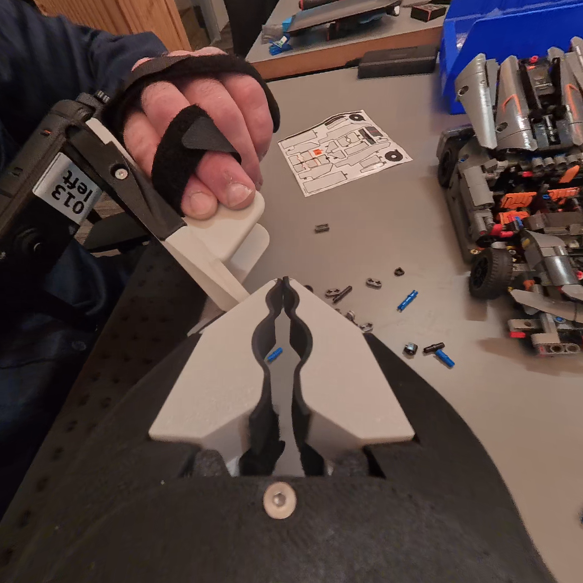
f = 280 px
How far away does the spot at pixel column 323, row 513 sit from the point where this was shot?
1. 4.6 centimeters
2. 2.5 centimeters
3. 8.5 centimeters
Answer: 1. 4.6 centimeters
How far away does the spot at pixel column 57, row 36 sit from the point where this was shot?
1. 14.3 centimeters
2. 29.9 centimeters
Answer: 2. 29.9 centimeters
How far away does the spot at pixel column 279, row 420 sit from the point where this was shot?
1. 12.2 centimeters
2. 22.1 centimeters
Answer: 2. 22.1 centimeters
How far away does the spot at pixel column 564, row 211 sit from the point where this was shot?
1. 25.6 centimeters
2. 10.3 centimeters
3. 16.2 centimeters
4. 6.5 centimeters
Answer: 1. 25.6 centimeters
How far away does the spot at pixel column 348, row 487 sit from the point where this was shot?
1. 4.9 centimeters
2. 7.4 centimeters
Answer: 1. 4.9 centimeters
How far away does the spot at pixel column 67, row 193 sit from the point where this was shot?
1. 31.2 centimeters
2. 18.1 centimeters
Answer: 2. 18.1 centimeters
